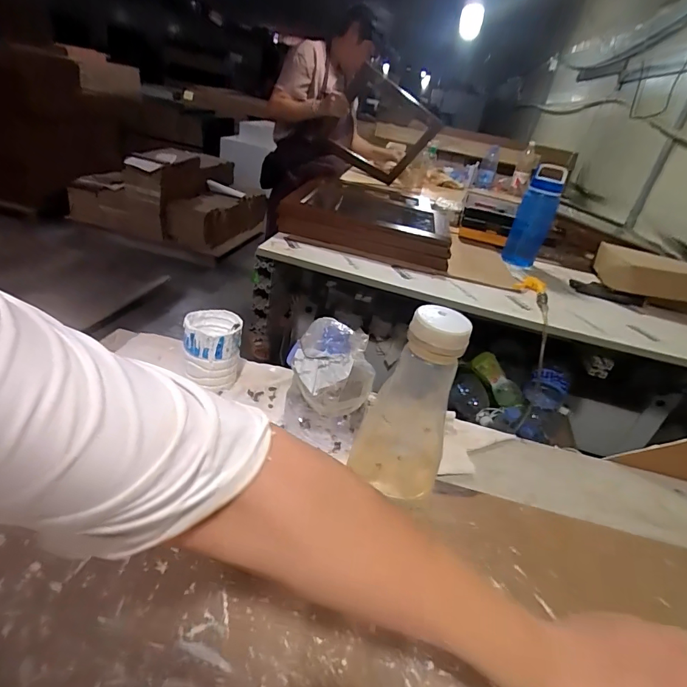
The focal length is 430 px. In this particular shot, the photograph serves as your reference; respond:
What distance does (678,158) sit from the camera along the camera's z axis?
5.679 ft

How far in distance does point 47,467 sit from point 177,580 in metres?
0.218

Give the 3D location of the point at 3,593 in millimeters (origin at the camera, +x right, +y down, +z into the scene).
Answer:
(-237, 175, 301)

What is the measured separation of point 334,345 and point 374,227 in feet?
2.642

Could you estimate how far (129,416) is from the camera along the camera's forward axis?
181 mm

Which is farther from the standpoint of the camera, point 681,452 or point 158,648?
point 681,452

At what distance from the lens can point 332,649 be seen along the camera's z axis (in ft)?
1.020

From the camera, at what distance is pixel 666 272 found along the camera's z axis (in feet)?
3.910

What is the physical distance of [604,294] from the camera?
1216 millimetres

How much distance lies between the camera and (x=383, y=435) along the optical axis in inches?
13.60

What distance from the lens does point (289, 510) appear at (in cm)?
21.6

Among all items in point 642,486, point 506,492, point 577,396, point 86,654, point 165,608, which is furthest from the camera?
point 577,396

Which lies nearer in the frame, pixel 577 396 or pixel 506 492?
pixel 506 492

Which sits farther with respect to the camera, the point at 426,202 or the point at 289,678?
the point at 426,202

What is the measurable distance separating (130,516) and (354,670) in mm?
214

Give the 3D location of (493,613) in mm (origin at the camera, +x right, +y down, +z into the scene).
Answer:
(83, 148, 237)

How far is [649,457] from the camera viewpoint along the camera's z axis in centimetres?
57.2

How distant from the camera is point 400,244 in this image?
119.1cm

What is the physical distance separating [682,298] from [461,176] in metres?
1.527

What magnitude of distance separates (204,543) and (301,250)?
0.978 m

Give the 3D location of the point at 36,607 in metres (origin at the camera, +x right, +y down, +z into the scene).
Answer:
(-0.212, 0.182, 0.297)

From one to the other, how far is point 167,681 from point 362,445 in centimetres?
19.9

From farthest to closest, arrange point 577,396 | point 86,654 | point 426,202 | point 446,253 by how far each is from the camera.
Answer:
point 426,202
point 577,396
point 446,253
point 86,654
